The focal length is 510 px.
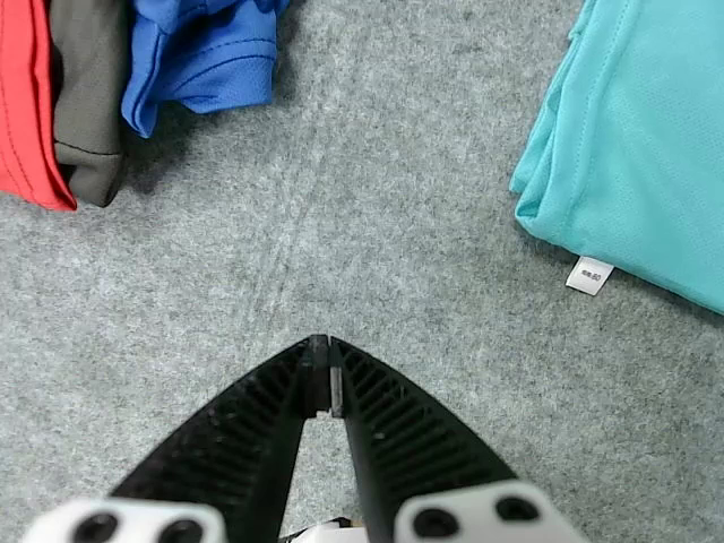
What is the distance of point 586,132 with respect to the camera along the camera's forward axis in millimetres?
201

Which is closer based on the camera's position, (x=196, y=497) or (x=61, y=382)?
(x=196, y=497)

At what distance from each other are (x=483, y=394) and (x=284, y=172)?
13.0 centimetres

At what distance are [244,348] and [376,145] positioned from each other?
106mm

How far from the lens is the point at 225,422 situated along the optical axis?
0.321 feet

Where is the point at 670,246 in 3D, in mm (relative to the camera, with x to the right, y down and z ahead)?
(128, -8, 205)

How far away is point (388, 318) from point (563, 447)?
0.095 metres

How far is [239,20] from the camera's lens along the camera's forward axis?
18.9 centimetres

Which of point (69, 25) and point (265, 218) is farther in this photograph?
point (265, 218)

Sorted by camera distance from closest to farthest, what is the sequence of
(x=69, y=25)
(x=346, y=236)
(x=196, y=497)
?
(x=196, y=497) < (x=69, y=25) < (x=346, y=236)

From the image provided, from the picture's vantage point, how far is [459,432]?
0.311ft

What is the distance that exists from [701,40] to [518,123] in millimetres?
74

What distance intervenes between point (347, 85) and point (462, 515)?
18.4cm

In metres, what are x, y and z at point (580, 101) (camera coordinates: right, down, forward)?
(0.090, -0.064, 0.201)

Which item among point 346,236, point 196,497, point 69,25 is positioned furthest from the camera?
point 346,236

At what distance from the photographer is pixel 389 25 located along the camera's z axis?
215 millimetres

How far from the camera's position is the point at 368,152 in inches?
8.67

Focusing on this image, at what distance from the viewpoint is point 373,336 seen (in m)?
0.226

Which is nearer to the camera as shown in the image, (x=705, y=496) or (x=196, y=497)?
(x=196, y=497)

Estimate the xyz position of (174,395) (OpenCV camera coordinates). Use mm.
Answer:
(-78, 59, 234)

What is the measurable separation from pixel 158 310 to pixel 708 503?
0.846ft

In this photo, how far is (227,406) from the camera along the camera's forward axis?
103 millimetres

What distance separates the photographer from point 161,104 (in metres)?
0.222
